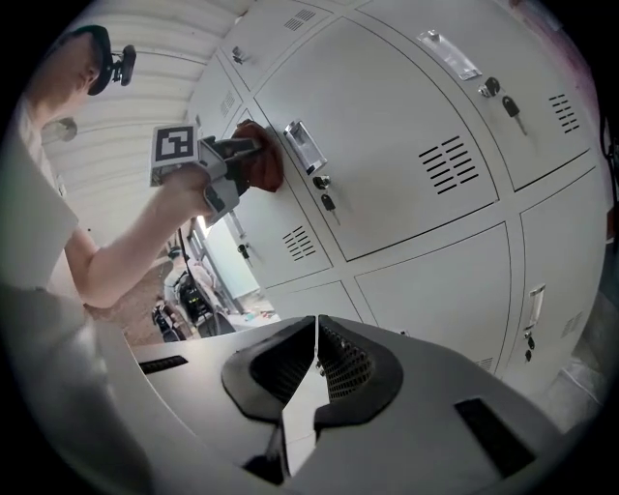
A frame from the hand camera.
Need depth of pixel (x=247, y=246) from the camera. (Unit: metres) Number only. 0.398
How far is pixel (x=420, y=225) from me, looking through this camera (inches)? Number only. 7.0
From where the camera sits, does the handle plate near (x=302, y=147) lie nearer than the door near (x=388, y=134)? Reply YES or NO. NO
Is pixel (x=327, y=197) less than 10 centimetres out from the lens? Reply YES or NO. NO
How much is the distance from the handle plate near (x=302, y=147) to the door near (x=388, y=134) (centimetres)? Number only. 13.9
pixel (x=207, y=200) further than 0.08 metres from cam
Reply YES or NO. YES
